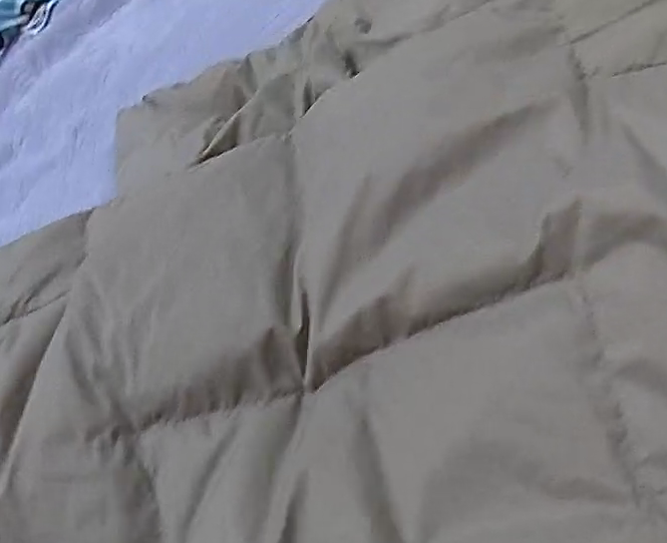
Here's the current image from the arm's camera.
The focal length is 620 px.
1. Of the spot at <137, 79> and the spot at <29, 100>, which sits deeper in the scene?
Options: the spot at <29, 100> | the spot at <137, 79>
the spot at <29, 100>
2. Work out which of the spot at <12, 25> and the spot at <28, 189> is closer to the camera.
Options: the spot at <28, 189> | the spot at <12, 25>
the spot at <28, 189>
3. how far the spot at <12, 25> from the spot at <137, 79>
Options: 90.4 cm | 52.5 cm | 155.7 cm | 30.5 cm
30.5 cm
4. how far the spot at <28, 189> from the spot at <173, 26>
Options: 18.0 cm | 7.1 cm | 28.5 cm | 11.3 cm
18.0 cm
5. Give me the range from the camera to the spot at <173, 26>.
Options: 23.4 cm | 44.6 cm
44.6 cm
